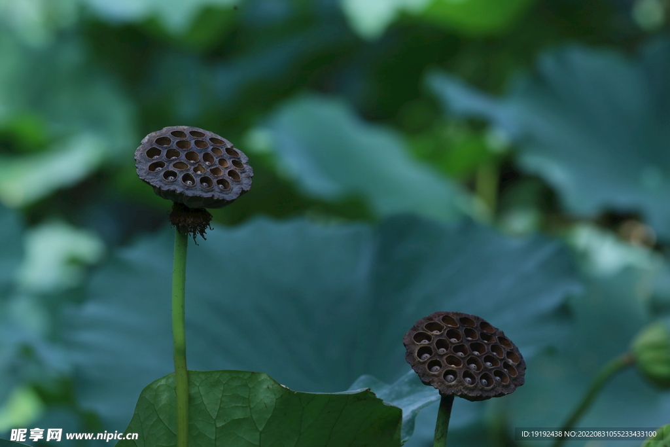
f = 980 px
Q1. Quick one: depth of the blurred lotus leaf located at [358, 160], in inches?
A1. Depth: 47 inches.

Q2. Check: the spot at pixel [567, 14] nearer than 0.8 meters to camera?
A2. No.

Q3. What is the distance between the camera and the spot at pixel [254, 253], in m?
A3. Its depth is about 0.78 meters.

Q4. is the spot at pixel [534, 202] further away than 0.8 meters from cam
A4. Yes.

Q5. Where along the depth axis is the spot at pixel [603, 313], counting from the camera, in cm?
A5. The spot at pixel [603, 313] sits about 92 centimeters away.

